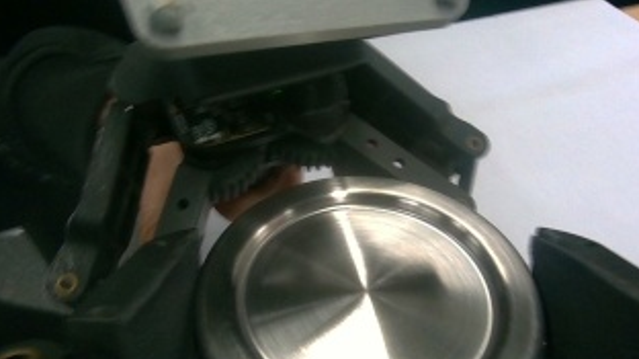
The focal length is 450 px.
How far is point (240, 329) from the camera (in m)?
0.078
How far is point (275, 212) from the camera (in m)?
0.094
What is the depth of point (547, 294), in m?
0.087
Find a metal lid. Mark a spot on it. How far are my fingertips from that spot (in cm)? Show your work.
Where the fingertips would meet: pixel (360, 255), depth ≈ 11.2 cm
Metal lid: pixel (369, 316), depth ≈ 7.9 cm
Ahead = object depth - fingertip depth = 7.9 - 11.2 = -3.3 cm
Right of the fingertips ≈ -0.1 cm
Down from the fingertips ≈ 0.9 cm
Total distance = √(ahead² + right² + down²) = √((-3.3)² + (-0.1)² + 0.9²) = 3.4 cm
